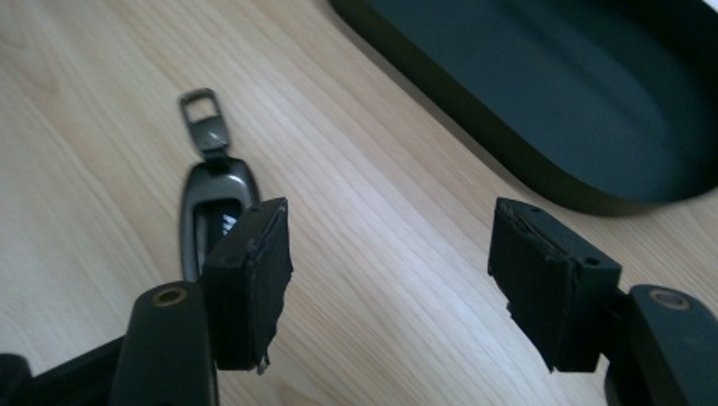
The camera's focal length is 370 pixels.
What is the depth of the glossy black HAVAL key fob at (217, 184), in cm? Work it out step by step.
Physical size ≈ 3.4 cm
Endpoints: (185, 184), (254, 184)
Size in pixels = 254 − 185 = 69 px
Depth = focal length × physical size ÷ size in pixels = 370 × 3.4 ÷ 69 = 18.2 cm
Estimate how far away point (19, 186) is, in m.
0.198
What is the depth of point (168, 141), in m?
0.210
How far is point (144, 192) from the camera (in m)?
0.200
